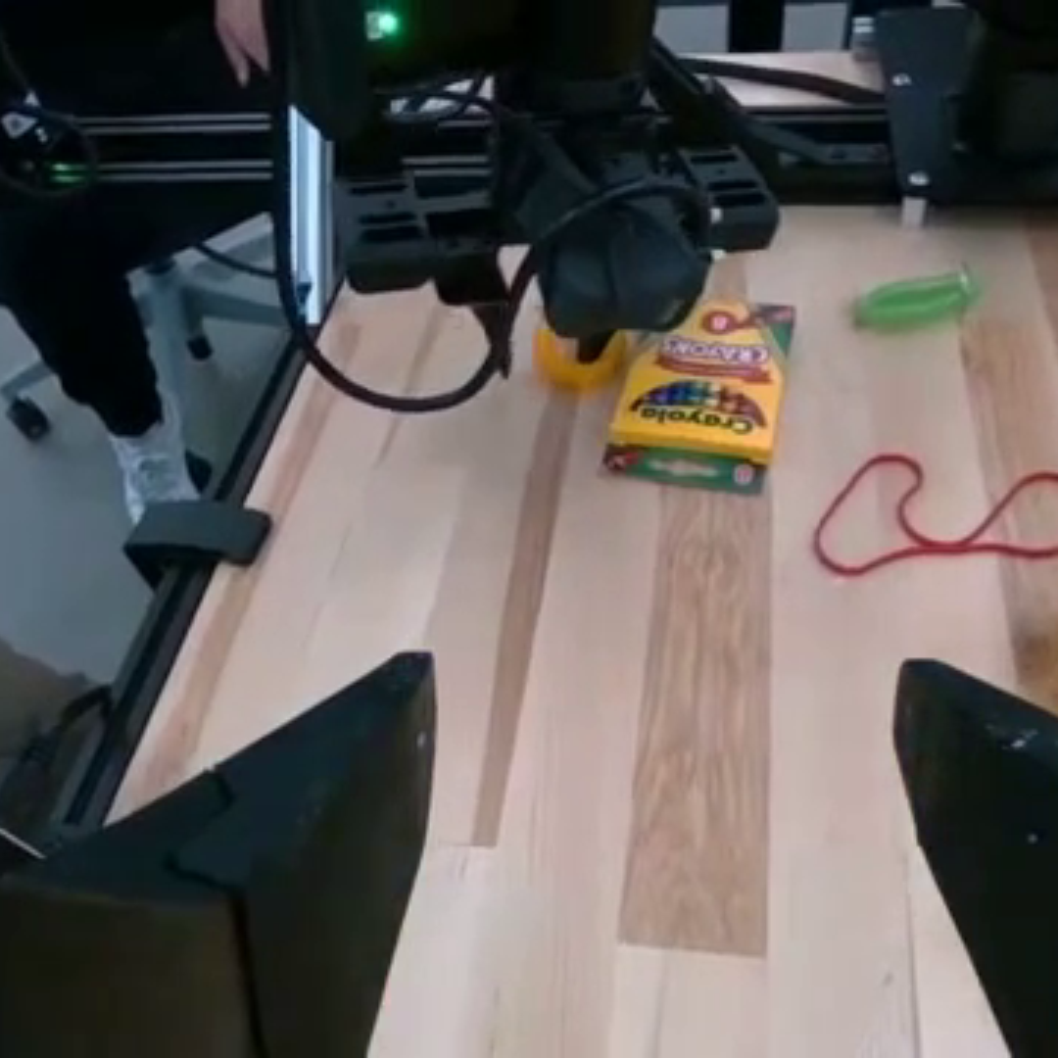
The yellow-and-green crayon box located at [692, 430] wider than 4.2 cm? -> yep
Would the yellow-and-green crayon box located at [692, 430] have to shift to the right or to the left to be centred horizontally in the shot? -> left
